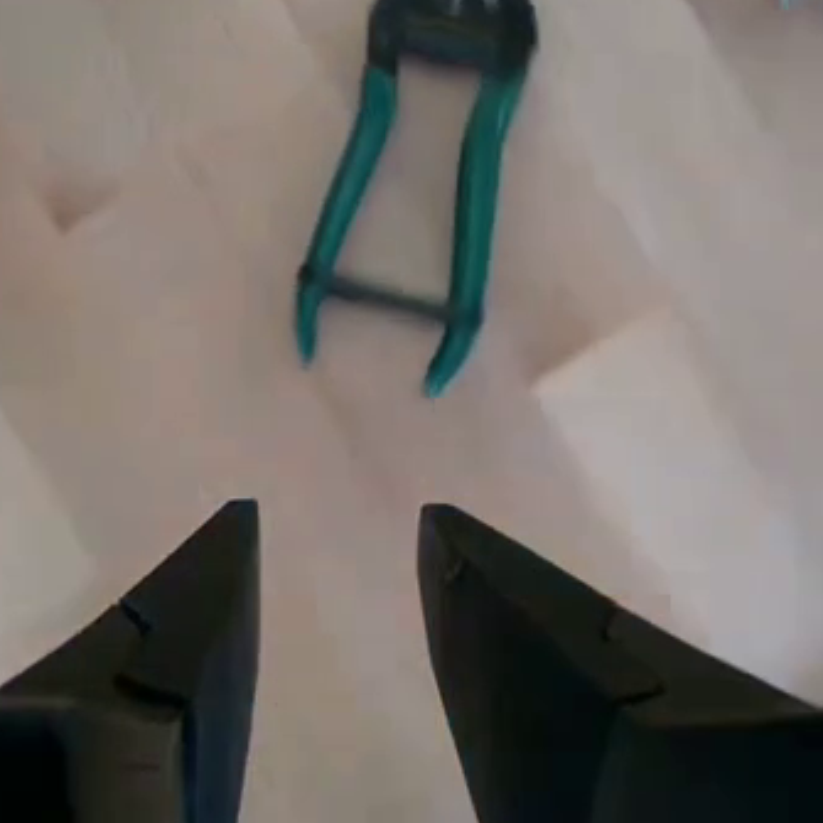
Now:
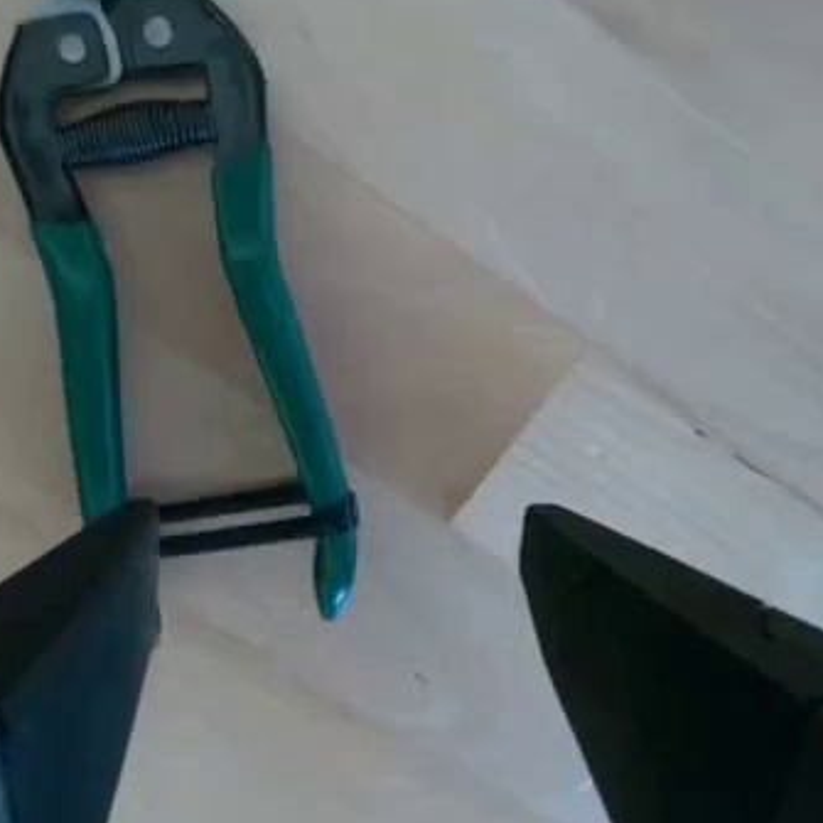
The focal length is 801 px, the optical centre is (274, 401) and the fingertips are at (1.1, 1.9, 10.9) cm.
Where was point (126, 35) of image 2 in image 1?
out of view
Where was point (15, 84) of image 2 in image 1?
out of view
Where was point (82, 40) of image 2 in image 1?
out of view
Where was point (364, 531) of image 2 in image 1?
[478, 348]
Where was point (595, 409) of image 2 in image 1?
[657, 345]
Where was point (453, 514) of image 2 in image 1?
[533, 381]
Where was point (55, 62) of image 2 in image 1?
out of view
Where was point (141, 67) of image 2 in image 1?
[469, 11]
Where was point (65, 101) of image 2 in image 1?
[415, 12]
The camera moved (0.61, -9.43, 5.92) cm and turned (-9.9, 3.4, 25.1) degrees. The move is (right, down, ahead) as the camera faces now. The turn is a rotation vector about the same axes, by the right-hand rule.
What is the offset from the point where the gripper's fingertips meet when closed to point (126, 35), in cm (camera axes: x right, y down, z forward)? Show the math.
Match in image 1: out of view, so can't triangulate
Depth by eye ≈ 13.0 cm
Right of the camera = (x − centre x) × depth / focal length = (126 − 274) × 13.0 / 801 = -2.4 cm
Down from the camera = (y − centre y) × depth / focal length = (35 − 401) × 13.0 / 801 = -5.9 cm
From the fingertips = (right, down, depth) − fingertips = (-2.4, -5.9, 13.0) − (1.1, 1.9, 10.9) = (-3.5, -7.8, 2.1) cm
Between the fingers? no
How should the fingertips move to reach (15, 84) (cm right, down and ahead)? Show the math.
Match in image 1: out of view, so can't triangulate
Depth by eye ≈ 13.2 cm
Right of the camera = (x − centre x) × depth / focal length = (15 − 274) × 13.2 / 801 = -4.3 cm
Down from the camera = (y − centre y) × depth / focal length = (84 − 401) × 13.2 / 801 = -5.2 cm
From the fingertips = (right, down, depth) − fingertips = (-4.3, -5.2, 13.2) − (1.1, 1.9, 10.9) = (-5.4, -7.1, 2.3) cm
Between the fingers? no
